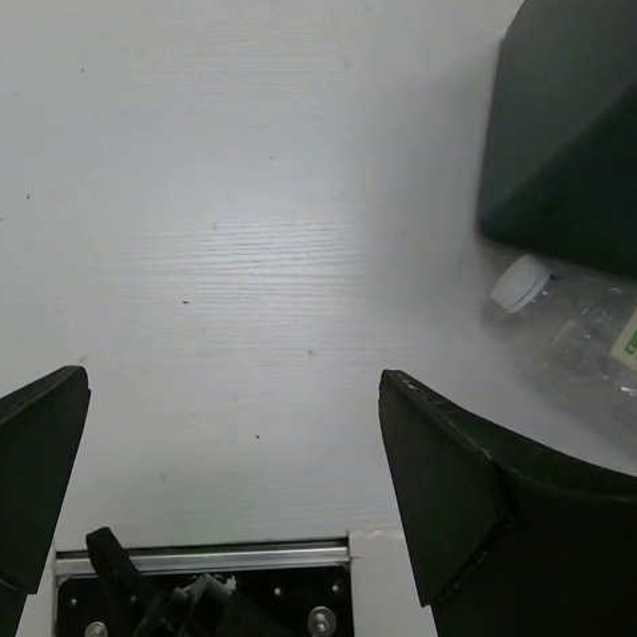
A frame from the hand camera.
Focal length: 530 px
Question: What's the lateral misalignment of the bottle relative to the jaws?
Answer: 23.0 cm right, approximately.

Question: At what distance from the camera does the bottle appear?
Answer: Looks like 33.4 cm.

